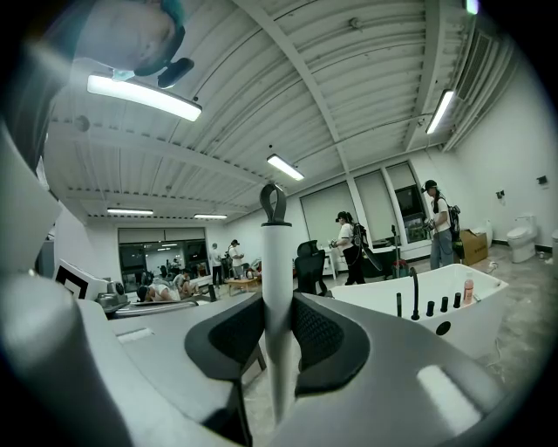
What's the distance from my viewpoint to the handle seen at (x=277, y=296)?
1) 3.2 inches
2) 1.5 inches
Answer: 1
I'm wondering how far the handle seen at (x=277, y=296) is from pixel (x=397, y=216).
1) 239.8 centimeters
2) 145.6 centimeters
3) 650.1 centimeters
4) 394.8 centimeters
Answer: 4
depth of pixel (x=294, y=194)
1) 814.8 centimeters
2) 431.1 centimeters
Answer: 2
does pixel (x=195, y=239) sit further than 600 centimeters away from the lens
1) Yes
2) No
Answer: 2
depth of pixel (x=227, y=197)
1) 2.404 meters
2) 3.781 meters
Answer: 2
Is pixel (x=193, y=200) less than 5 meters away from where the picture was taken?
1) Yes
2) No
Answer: 1
